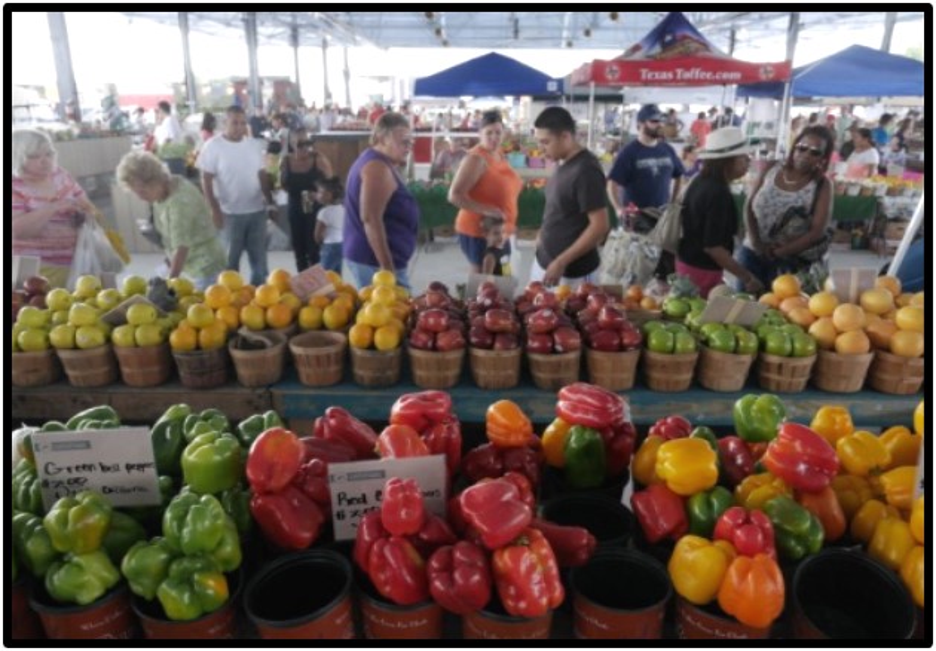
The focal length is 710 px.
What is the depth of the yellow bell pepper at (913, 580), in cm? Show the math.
Endpoints: (919, 545), (919, 607)
True span: about 10.2 cm
Span in pixels = 607 - 545 = 62 px
Depth = focal length * true span / span in pixels = 710 * 10.2 / 62 = 116.8 cm
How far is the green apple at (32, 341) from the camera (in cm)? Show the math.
Endpoints: (16, 341), (49, 342)
True span: about 12.3 cm
Span in pixels = sqrt((49 - 16)^2 + (342 - 341)^2) = 33 px
Depth = focal length * true span / span in pixels = 710 * 12.3 / 33 = 264.6 cm
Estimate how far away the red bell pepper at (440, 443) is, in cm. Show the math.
Endpoints: (428, 427), (453, 474)
True span: about 11.3 cm
Span in pixels = sqrt((453 - 428)^2 + (474 - 427)^2) = 53 px
Depth = focal length * true span / span in pixels = 710 * 11.3 / 53 = 151.4 cm
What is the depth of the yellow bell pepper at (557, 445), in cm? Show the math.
Endpoints: (558, 417), (550, 465)
True span: about 11.1 cm
Span in pixels = sqrt((558 - 550)^2 + (465 - 417)^2) = 49 px
Depth = focal length * true span / span in pixels = 710 * 11.1 / 49 = 160.8 cm
